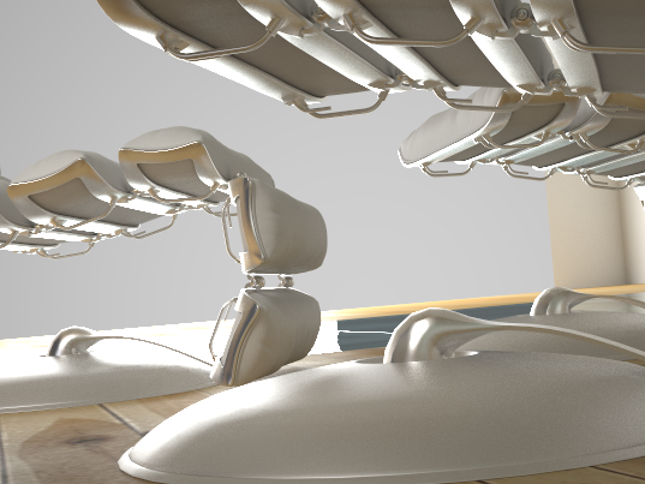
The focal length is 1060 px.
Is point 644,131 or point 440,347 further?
point 644,131

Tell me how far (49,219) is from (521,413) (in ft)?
3.34

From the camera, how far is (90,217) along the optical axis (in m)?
1.73

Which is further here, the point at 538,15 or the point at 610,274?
the point at 610,274

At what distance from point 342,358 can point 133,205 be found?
58 centimetres

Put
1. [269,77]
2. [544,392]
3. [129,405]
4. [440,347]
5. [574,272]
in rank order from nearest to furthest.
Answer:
[544,392]
[440,347]
[269,77]
[129,405]
[574,272]

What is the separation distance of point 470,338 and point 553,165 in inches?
42.4

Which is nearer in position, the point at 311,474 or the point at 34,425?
the point at 311,474

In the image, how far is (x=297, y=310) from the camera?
67.6 inches

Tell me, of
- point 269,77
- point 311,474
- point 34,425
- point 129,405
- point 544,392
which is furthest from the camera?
point 129,405

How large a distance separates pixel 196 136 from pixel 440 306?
14.9 feet

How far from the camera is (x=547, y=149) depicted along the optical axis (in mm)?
1778

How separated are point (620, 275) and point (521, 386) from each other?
788cm

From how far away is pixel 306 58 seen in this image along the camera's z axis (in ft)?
3.30

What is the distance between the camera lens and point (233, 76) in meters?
1.04

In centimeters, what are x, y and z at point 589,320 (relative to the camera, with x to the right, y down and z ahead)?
(42, 12, 164)

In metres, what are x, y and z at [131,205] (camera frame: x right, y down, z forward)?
(-0.30, -0.06, 1.72)

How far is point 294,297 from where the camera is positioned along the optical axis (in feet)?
6.01

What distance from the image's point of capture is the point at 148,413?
1332 millimetres

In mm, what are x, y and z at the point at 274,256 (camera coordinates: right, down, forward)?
(-66, 20, 1482)

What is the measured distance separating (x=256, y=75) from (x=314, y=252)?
2.60 feet

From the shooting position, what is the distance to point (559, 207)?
8.25m

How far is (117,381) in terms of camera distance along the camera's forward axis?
158 centimetres
